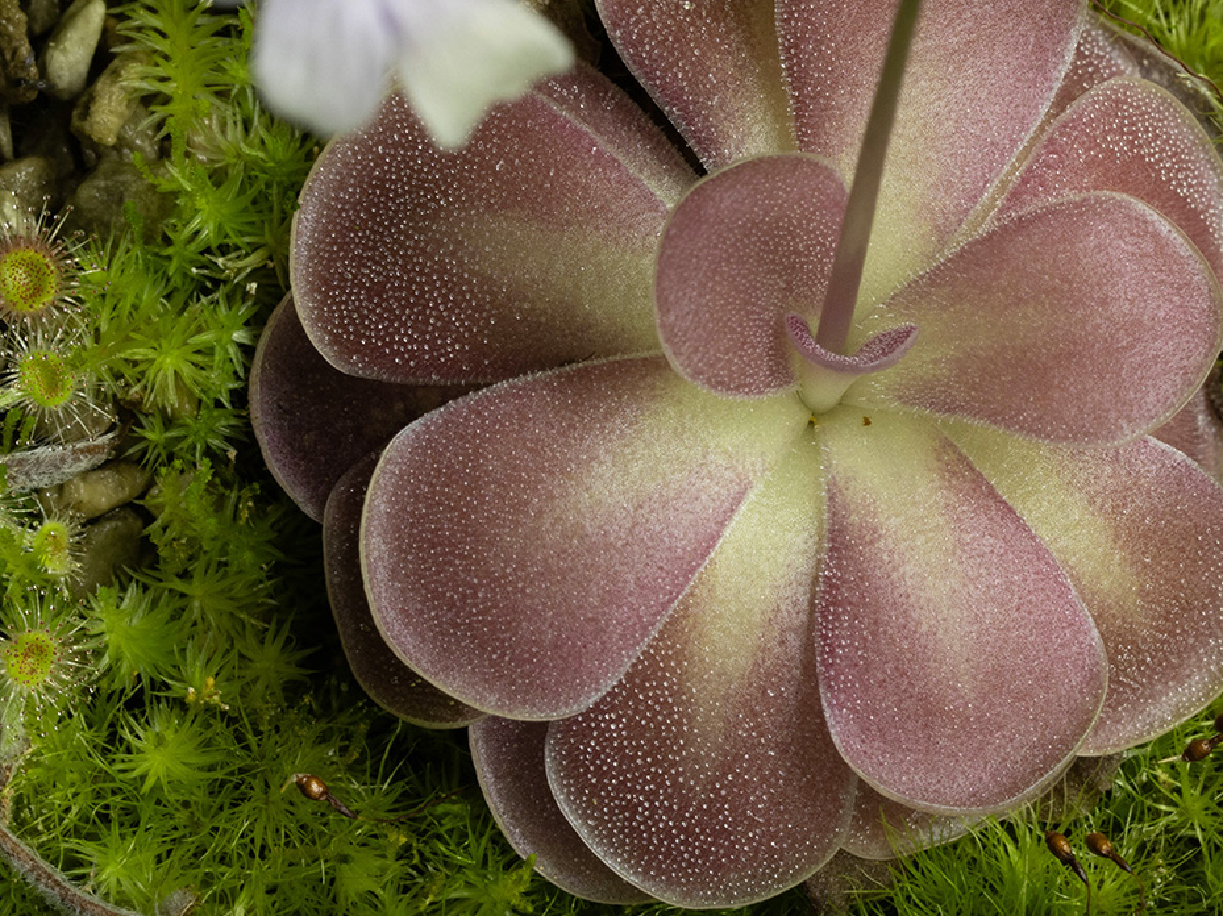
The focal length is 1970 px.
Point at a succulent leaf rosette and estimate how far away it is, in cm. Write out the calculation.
Location: (757, 469)
Endpoints: (481, 785), (1089, 19)
Size in the image = sqrt((1089 - 481)^2 + (785 - 19)^2) = 978 px
Actual size ≈ 7.7 cm
Distance from the camera = focal length * actual size / size in the image = 1970 * 7.7 / 978 = 15.5 cm
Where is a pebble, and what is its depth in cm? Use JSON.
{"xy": [74, 48], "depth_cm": 17.0}
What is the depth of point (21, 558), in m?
0.16
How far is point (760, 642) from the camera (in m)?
0.16
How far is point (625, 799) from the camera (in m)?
0.15
